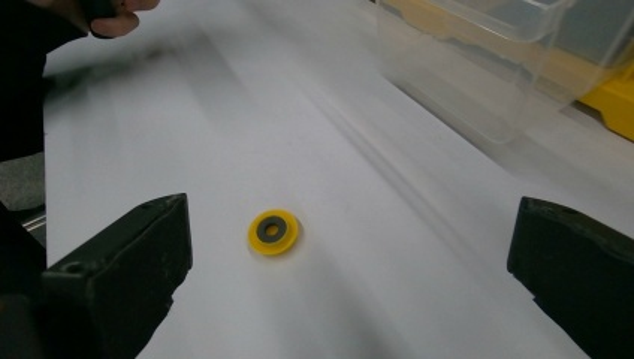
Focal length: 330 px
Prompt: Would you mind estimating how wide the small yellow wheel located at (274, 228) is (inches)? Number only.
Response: 1.2

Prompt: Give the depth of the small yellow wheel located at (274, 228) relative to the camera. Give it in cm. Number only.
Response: 19.5

